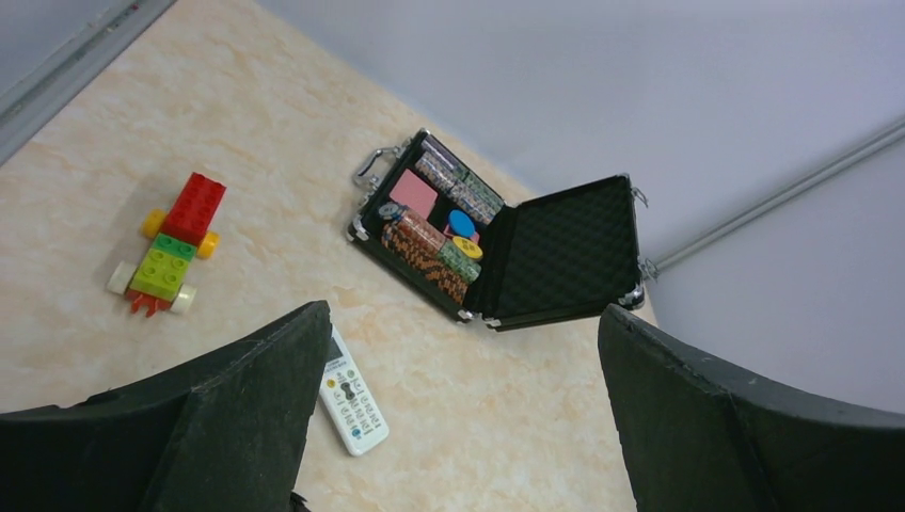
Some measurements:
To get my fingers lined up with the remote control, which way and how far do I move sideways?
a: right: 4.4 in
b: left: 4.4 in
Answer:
b
